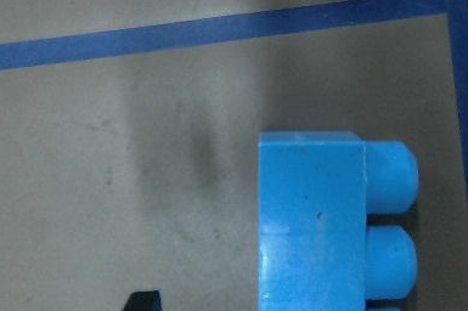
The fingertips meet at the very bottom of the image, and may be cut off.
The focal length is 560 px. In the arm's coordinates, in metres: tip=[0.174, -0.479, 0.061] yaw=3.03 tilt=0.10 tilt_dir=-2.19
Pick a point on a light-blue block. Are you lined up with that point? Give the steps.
Light-blue block: at (326, 263)
Going straight down, the gripper lands at: (324, 260)
Offset right in the image ≈ 0.001 m
Offset up in the image ≈ -0.001 m
Image right, in the arm's axes = (cos(yaw), sin(yaw)) = (cos(3.03), sin(3.03)) = (-0.994, 0.111)
Image up, in the arm's axes = (-sin(yaw), cos(yaw)) = (-0.111, -0.994)
Move = offset right · image right + offset up · image up = 0.001 · (-0.994, 0.111) + (-0.001) · (-0.111, -0.994) = (-0.001, 0.001) m
New position = tip + move = (0.174, -0.479) + (-0.001, 0.001) = (0.173, -0.478) m
Length of the move = √((-0.001)² + 0.001²) = 0.001 m
Lined up (within 0.02 m)? 0.001 < 0.02, so yes
